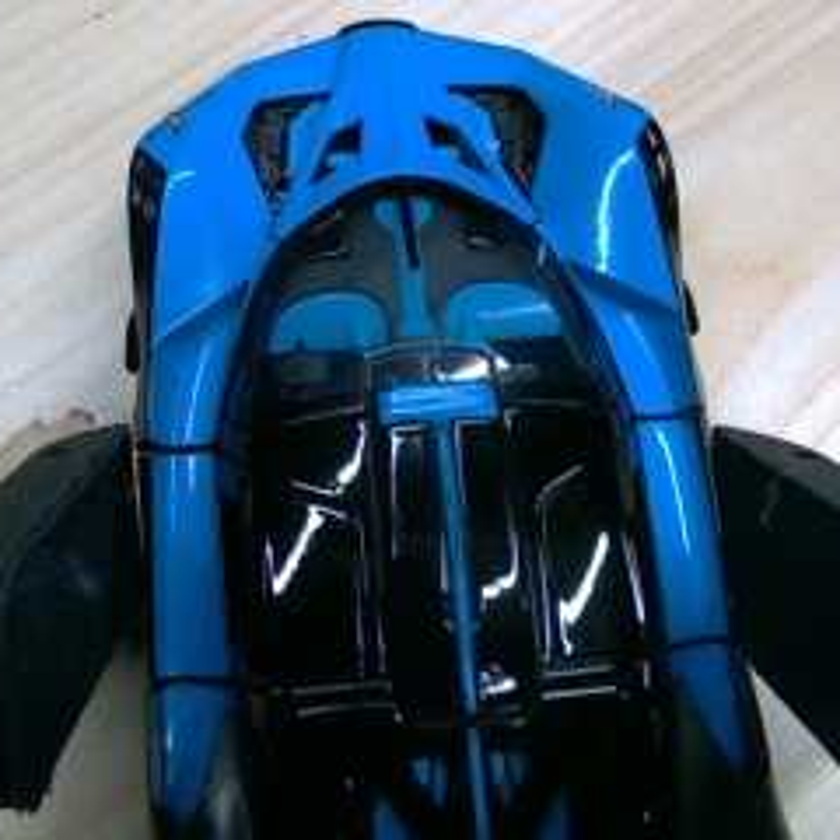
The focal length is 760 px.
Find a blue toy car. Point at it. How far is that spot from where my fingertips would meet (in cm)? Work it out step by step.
Where the fingertips would meet: pixel (415, 470), depth ≈ 11.4 cm
Blue toy car: pixel (449, 666), depth ≈ 7.1 cm
Ahead = object depth − fingertip depth = 7.1 − 11.4 = -4.3 cm
Right of the fingertips ≈ 0.0 cm
Down from the fingertips ≈ 1.6 cm
Straight-line distance = √(ahead² + right² + down²) = √((-4.3)² + 0.0² + 1.6²) = 4.6 cm
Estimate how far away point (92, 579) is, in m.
0.08
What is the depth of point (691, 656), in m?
0.07
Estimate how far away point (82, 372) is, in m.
0.11
